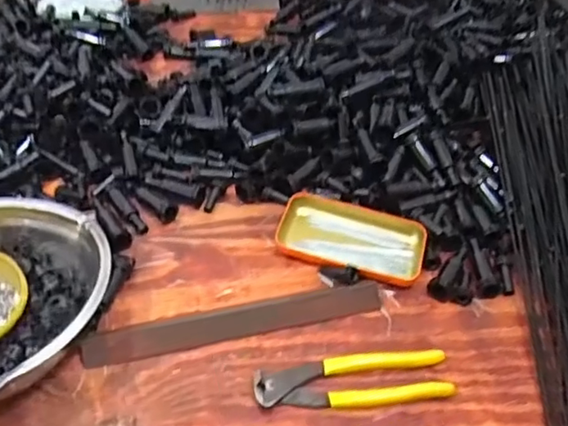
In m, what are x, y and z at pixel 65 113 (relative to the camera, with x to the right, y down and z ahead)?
(-0.244, -0.111, 0.639)

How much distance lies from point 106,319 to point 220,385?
4.81 inches

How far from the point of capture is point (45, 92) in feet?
2.067

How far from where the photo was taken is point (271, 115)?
638 millimetres

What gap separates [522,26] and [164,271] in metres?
0.616

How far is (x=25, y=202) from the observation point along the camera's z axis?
1.720ft

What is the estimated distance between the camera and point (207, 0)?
2.994 ft

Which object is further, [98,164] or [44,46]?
[44,46]

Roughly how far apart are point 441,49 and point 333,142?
0.243 meters

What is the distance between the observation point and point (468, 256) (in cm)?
58.0

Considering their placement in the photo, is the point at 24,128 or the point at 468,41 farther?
the point at 468,41

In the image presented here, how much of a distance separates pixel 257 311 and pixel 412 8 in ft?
1.960

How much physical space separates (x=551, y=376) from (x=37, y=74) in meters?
0.610

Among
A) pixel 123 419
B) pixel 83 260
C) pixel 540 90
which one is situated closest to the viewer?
pixel 123 419

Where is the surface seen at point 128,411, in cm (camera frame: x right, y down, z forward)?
(-12.5, 16.0, 46.0)

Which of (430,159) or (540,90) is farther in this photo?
(540,90)

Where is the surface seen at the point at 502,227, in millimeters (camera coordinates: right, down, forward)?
(231, 15, 602)

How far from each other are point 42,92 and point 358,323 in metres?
0.420

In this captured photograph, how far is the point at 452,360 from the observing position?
506mm

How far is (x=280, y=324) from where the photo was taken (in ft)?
1.706

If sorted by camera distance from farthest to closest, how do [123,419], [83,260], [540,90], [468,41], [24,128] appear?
1. [468,41]
2. [540,90]
3. [24,128]
4. [83,260]
5. [123,419]

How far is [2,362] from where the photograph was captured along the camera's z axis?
464 mm

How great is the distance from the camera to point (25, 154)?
0.610m
